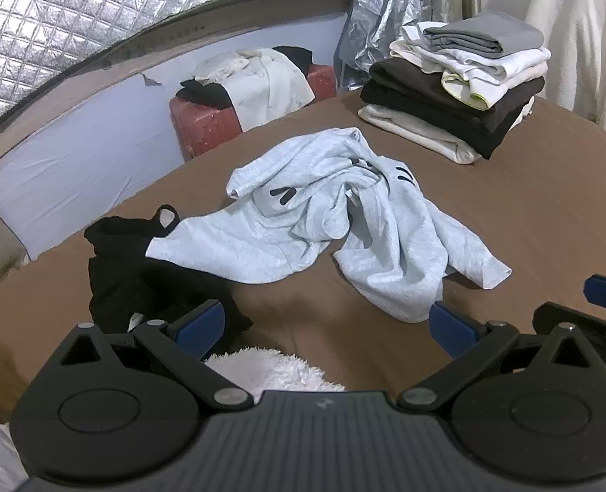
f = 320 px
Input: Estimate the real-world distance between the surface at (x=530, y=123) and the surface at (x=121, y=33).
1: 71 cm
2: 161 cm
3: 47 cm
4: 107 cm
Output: 4
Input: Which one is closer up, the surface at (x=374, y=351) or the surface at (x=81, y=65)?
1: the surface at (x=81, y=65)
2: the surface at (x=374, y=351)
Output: 2
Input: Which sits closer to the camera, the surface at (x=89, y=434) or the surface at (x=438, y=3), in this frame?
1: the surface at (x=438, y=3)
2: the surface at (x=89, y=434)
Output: 2
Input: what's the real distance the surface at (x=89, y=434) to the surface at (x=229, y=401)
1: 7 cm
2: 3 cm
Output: 2
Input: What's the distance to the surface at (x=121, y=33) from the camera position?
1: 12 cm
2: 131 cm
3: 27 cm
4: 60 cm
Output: 4
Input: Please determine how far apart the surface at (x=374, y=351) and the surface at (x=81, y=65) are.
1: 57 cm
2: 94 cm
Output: 2
